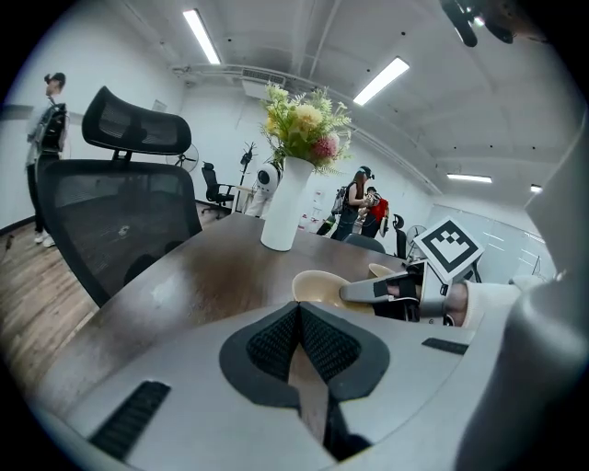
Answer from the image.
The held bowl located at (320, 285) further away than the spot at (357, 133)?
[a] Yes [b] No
b
